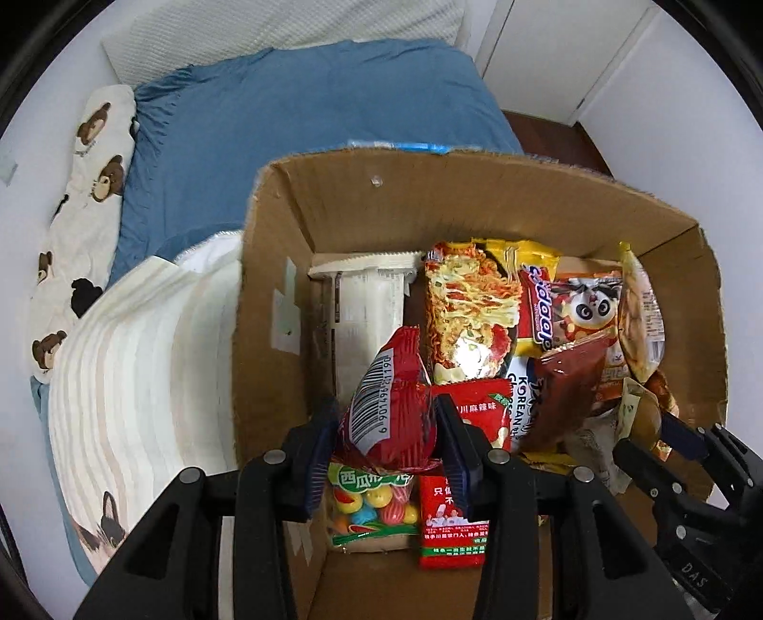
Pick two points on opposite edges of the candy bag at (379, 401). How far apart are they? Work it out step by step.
Physical span ≈ 2.8 cm
Edge pixels: (350, 403), (429, 398)
Apparent span = √((429 - 350)² + (403 - 398)²) = 79 px
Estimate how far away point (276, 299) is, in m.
0.132
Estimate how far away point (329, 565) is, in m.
0.150
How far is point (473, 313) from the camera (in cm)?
16.5
